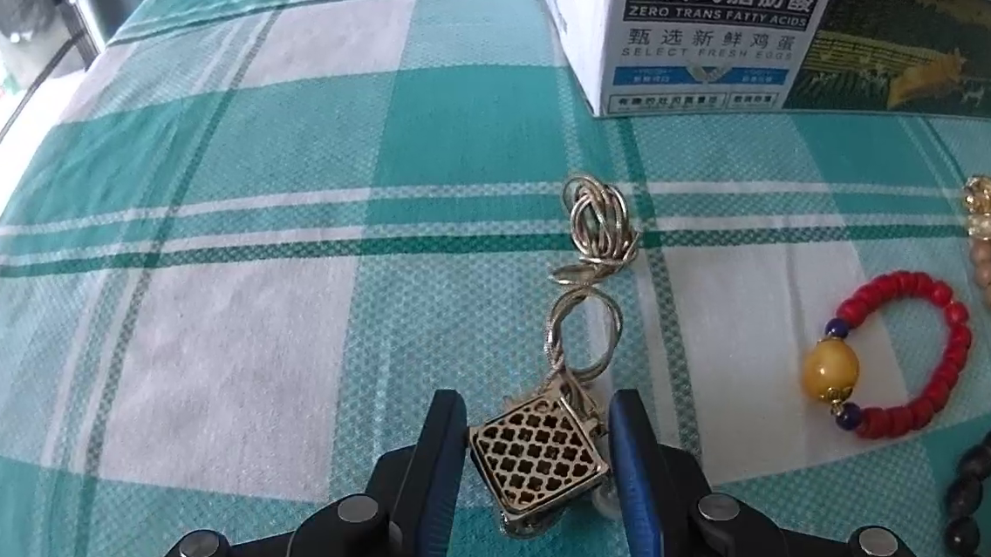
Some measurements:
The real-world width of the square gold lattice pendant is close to 1 inch.
